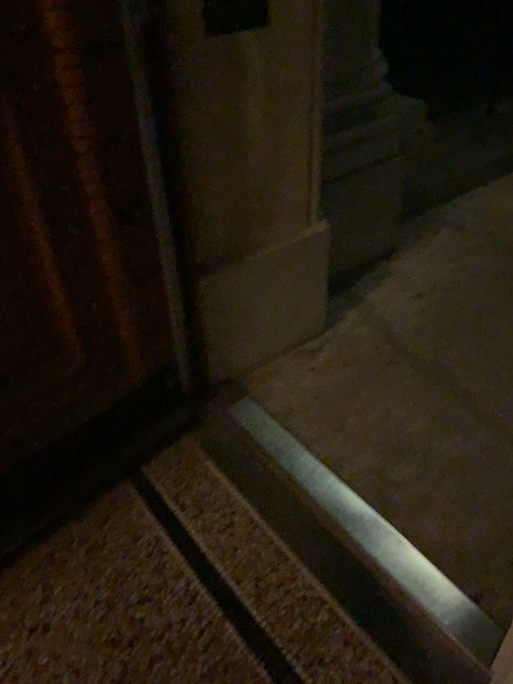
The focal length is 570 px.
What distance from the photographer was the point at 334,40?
7.19ft

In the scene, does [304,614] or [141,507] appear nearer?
[304,614]

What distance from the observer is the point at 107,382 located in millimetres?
1592

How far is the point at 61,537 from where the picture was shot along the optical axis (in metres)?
1.59

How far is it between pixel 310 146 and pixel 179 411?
0.99 meters

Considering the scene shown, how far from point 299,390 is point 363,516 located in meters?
0.58

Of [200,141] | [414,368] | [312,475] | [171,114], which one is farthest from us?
[414,368]

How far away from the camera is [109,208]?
1377mm

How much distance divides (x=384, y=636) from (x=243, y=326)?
1.06 m

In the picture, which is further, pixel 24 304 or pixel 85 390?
pixel 85 390

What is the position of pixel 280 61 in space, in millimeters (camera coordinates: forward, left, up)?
(1632, -72, 784)

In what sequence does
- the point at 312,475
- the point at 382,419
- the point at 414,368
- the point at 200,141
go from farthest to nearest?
the point at 414,368 > the point at 382,419 > the point at 312,475 > the point at 200,141

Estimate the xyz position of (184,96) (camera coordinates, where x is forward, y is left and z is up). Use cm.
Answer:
(150, 19, 63)

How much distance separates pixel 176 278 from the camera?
1.72 meters

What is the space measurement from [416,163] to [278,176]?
5.12 ft

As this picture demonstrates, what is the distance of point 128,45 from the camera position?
1278mm

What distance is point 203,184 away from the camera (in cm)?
167

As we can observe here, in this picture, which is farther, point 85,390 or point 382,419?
point 382,419

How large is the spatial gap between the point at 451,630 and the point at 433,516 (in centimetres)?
33

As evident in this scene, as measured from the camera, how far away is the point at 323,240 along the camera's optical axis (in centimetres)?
216

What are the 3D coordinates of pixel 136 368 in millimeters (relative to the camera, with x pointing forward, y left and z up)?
(1662, 348, -100)

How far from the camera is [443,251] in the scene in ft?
9.39

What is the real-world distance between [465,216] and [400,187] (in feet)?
1.47
